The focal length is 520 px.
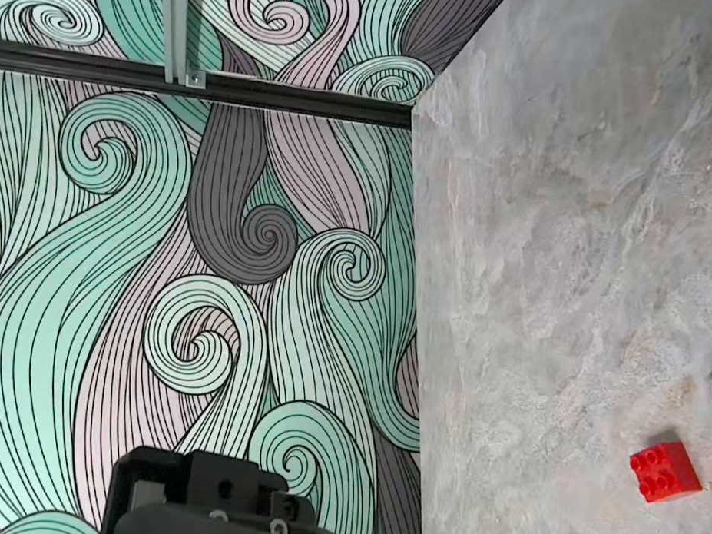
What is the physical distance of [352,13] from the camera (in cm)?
70.6

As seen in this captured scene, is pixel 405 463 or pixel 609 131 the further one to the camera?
pixel 405 463

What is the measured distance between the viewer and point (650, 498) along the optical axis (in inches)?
15.23

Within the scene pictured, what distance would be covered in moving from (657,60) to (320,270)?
520 millimetres

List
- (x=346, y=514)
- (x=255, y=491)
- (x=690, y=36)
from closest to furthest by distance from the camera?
(x=255, y=491) → (x=690, y=36) → (x=346, y=514)

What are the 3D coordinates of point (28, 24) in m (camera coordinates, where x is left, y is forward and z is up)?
(0.452, 0.686, 0.310)

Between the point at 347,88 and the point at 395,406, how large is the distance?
483 mm

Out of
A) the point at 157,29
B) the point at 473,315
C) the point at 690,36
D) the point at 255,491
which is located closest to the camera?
the point at 255,491

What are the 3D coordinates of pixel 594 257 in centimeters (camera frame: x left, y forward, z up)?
(-20.3, 46.5, 0.7)

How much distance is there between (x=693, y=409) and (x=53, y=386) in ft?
2.338

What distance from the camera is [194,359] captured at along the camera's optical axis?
74.0 centimetres

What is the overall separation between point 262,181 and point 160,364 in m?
0.306

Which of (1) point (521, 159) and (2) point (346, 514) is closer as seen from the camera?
(1) point (521, 159)

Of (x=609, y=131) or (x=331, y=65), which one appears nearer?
(x=609, y=131)

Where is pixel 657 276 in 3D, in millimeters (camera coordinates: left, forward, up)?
(-223, 406, -8)

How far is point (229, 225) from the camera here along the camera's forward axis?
2.597 ft

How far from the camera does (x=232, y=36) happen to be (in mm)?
740

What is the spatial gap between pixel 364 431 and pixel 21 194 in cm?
59.9

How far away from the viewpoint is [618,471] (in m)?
0.430

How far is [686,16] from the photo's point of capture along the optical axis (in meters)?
0.397

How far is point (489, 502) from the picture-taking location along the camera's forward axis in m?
0.591

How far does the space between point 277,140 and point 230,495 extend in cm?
70.9

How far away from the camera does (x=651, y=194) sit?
0.415 meters
